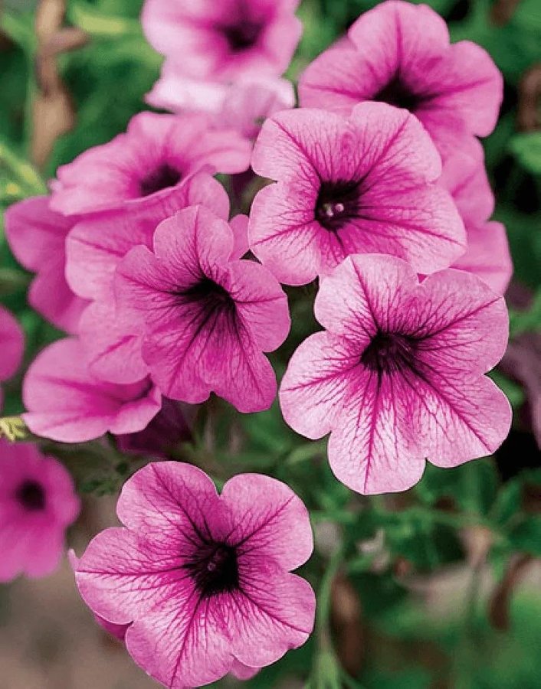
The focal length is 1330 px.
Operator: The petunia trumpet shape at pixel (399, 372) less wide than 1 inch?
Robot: nope
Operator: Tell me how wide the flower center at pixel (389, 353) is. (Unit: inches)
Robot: 0.6 inches
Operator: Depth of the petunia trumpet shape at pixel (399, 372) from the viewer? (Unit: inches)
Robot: 13.4 inches
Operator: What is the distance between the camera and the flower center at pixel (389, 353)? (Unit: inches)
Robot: 13.5 inches
